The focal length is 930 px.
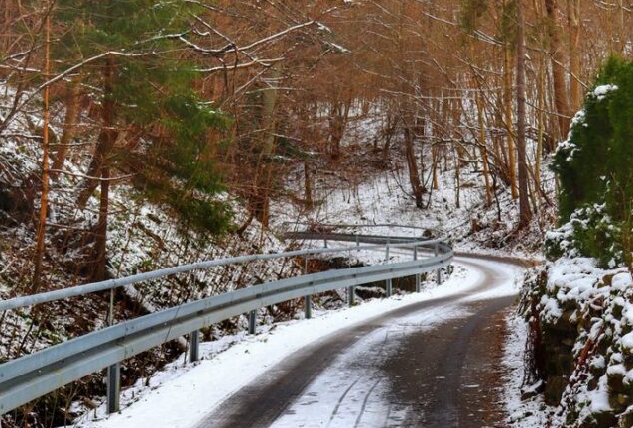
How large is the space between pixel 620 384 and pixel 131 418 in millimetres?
4692

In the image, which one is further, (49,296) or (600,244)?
(600,244)

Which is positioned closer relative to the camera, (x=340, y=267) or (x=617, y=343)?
(x=617, y=343)

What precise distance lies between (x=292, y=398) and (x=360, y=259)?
79.5ft

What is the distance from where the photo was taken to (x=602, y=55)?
39684 mm

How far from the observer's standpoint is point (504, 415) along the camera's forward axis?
9106mm

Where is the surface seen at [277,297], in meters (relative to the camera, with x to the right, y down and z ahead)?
(-0.64, 1.37, 15.28)

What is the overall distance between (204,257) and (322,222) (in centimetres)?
1387

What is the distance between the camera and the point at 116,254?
20075mm

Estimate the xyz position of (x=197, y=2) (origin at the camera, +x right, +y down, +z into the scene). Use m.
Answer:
(-2.34, -4.18, 18.16)

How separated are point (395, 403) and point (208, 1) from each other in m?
12.4

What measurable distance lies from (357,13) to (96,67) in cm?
1896

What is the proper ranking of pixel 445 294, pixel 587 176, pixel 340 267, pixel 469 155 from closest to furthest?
pixel 587 176 < pixel 445 294 < pixel 340 267 < pixel 469 155

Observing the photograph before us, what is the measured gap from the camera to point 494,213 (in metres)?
46.6

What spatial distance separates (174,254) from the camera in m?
21.0

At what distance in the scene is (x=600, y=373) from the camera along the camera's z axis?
7265 millimetres

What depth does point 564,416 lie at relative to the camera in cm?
785

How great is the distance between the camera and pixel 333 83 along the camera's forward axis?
39314 millimetres

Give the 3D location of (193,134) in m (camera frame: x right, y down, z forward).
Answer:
(-2.35, -1.53, 17.76)

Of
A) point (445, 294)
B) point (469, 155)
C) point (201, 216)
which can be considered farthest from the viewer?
point (469, 155)

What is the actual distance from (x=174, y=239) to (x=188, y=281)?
11.4 ft

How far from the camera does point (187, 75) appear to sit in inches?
699

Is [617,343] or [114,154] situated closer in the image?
[617,343]
